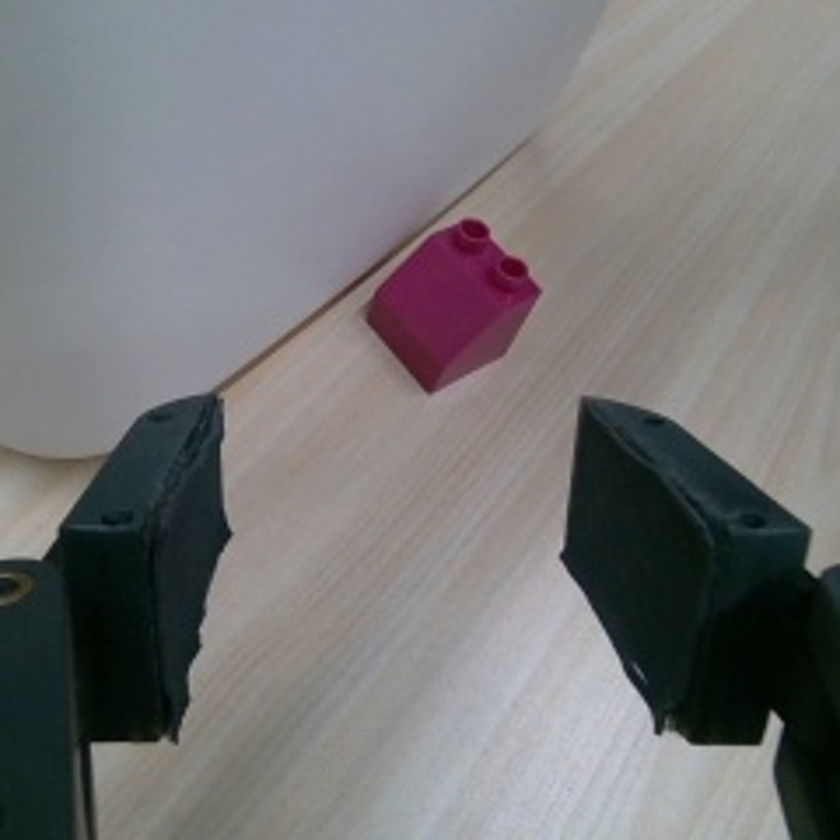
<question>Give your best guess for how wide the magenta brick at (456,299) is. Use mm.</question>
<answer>42 mm</answer>
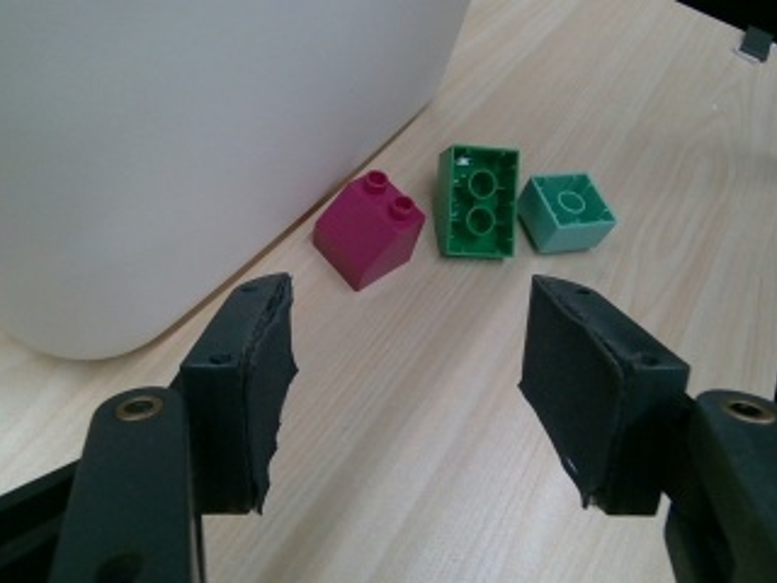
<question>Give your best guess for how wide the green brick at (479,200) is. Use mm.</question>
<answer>34 mm</answer>
